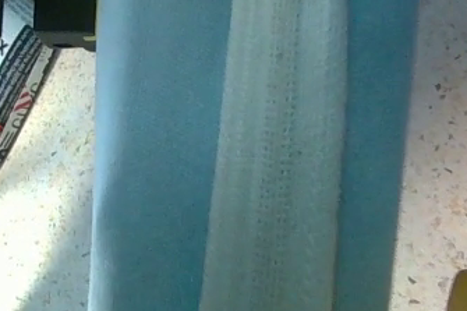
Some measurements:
<question>Taking x to grow rightward, would the offset dx = x_centre - x_object for the pouch at <155, 105> be negative or positive?</question>
<answer>positive</answer>
<question>If the frame stays fixed, which way must the picture move to put the pouch at <155, 105> in the centre, right or left?</question>
<answer>right</answer>
